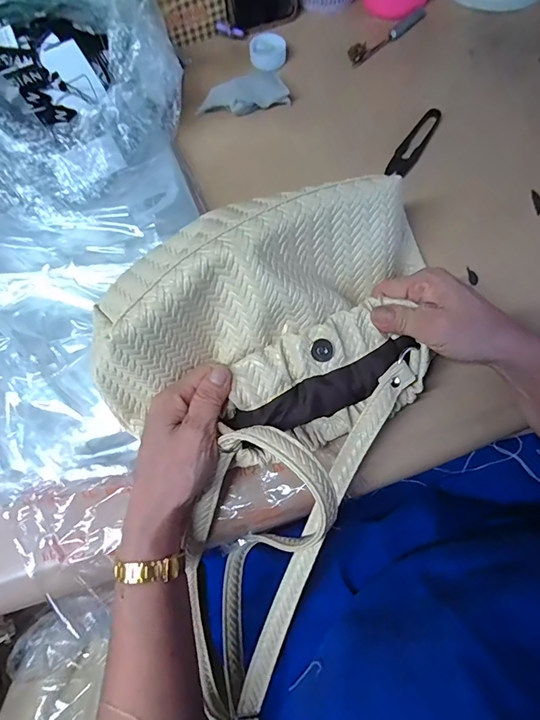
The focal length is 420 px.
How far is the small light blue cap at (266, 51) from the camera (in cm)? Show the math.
Opposite edges: (268, 31), (268, 71)
Real size across the view ≈ 4.7 cm
Size in the image = 71 - 31 = 40 px
Distance from the camera = focal length × real size / size in the image = 420 × 4.7 / 40 = 49.4 cm
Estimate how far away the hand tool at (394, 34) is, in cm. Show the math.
Opposite edges: (348, 57), (426, 13)
Real size across the view ≈ 10.4 cm
Size in the image = √((426 - 348)² + (57 - 13)²) = 90 px
Distance from the camera = focal length × real size / size in the image = 420 × 10.4 / 90 = 48.5 cm
